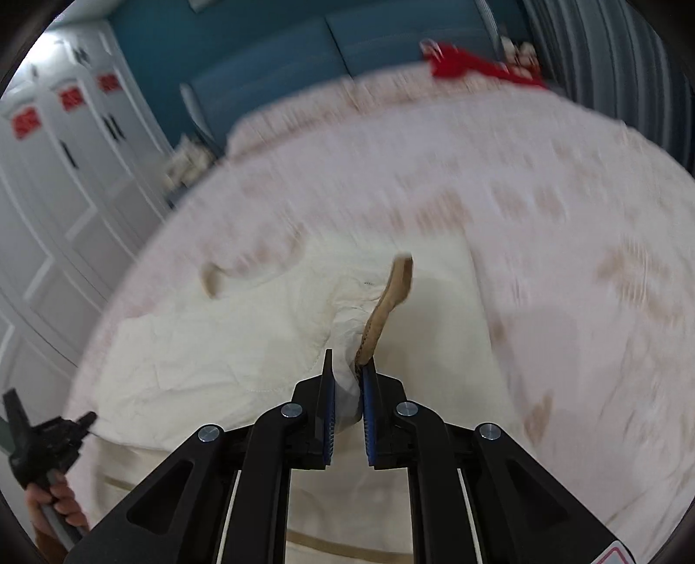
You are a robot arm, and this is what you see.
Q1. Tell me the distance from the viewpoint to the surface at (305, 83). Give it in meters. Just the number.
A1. 1.147

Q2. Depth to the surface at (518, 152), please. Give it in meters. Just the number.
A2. 0.413

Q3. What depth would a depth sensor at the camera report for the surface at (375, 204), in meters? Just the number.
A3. 0.413

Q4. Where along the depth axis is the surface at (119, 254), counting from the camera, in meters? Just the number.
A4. 1.117

